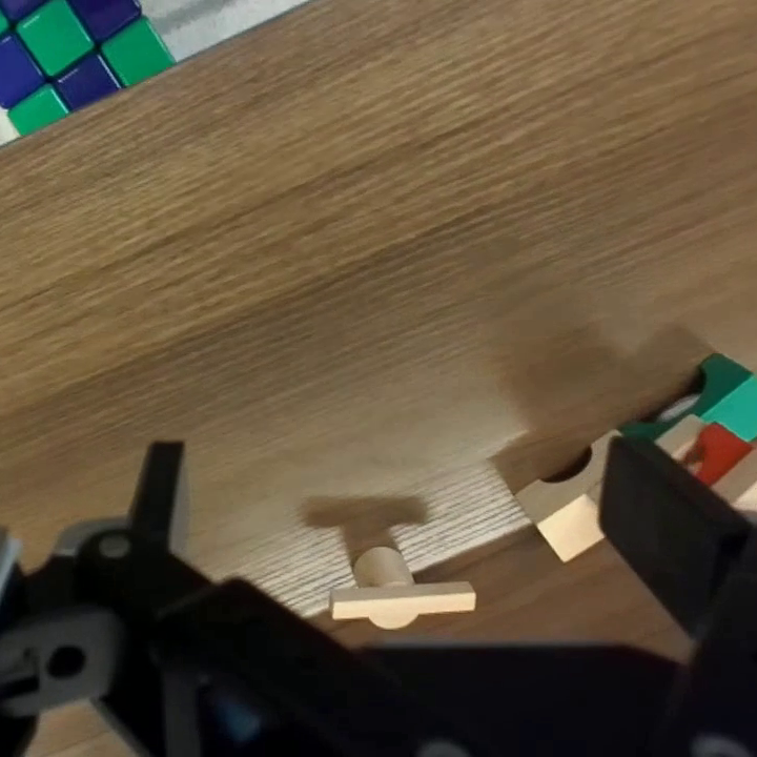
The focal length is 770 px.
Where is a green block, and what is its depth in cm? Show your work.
Position in the image: (138, 56)
Edges: (112, 69), (161, 38)
Span in the image = sqrt((161 - 112)**2 + (69 - 38)**2) = 58 px
True span ~ 6.0 cm
Distance = focal length * true span / span in the image = 770 * 6.0 / 58 = 79.7 cm
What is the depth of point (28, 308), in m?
0.343
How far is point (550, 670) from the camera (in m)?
0.088
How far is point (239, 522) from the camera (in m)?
0.397
